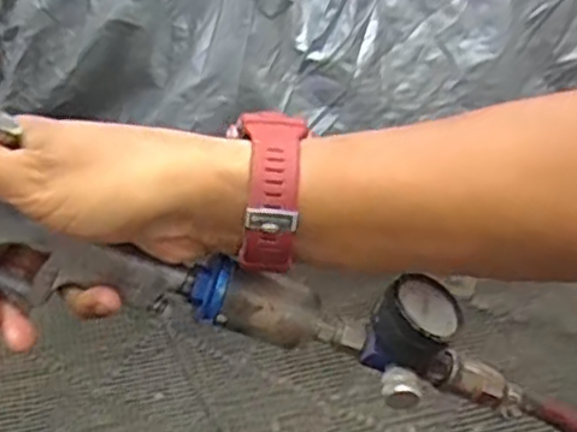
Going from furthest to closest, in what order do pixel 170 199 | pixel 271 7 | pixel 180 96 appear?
pixel 180 96 → pixel 271 7 → pixel 170 199

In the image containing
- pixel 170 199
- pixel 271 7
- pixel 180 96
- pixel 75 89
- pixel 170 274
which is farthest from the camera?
pixel 75 89

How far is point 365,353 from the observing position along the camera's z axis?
41.1 centimetres

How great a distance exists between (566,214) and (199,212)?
0.507 feet

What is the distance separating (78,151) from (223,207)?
0.217ft

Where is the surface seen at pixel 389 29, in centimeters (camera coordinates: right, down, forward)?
(17.4, -32.3, 140.4)

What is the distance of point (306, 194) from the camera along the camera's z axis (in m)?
0.342

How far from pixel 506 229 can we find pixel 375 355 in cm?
10.4

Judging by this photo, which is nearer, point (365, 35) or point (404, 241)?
point (404, 241)

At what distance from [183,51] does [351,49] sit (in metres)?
0.322

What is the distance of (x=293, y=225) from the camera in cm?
34.3

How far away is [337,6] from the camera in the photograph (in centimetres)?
134.1

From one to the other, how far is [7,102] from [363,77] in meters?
0.800

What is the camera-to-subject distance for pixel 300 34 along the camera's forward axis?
4.501ft

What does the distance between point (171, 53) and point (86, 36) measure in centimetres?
17.2

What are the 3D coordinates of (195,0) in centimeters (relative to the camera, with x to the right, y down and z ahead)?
(-16.5, -38.2, 141.2)

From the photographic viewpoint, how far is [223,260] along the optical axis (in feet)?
1.248

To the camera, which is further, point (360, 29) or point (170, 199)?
point (360, 29)

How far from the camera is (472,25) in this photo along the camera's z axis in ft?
4.689

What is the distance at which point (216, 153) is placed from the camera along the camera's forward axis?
13.85 inches

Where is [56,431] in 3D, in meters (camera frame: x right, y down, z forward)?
(-0.421, 0.391, 1.400)

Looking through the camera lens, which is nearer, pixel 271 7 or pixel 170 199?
pixel 170 199

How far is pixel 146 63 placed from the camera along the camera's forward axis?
151.3cm
